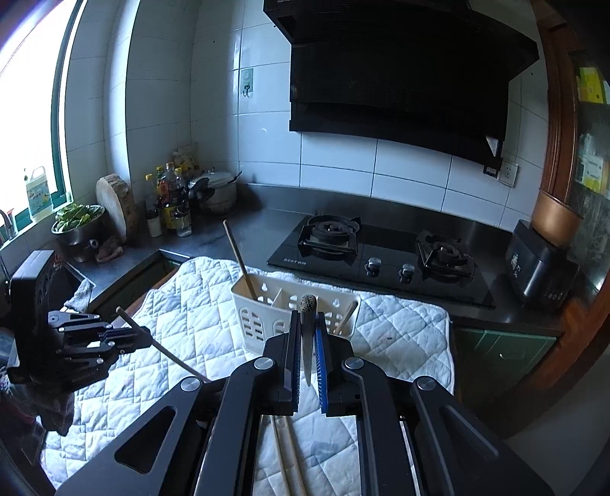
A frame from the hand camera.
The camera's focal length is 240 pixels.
Query: the depth at the spot at [223, 124]?
Result: 39.6 inches
Query: Tell me: the spot at [297, 457] or the spot at [418, 147], which is nearer the camera?
Result: The spot at [297, 457]
Query: Please tell me the depth of the spot at [488, 382] as seen from the camera.
Result: 23.6 inches
Query: How far is the spot at [488, 382] away from the spot at [423, 382]?
Result: 37.8 inches
Query: Please tell me the depth of the spot at [112, 161] as seen from the camera.
Result: 31.0 inches
Query: Given the spot at [423, 382] and the spot at [362, 208], return the one farther from the camera.
Result: The spot at [362, 208]
Query: Quick check: how far is the spot at [112, 161] from the spot at [223, 124]?
Result: 24.0 inches
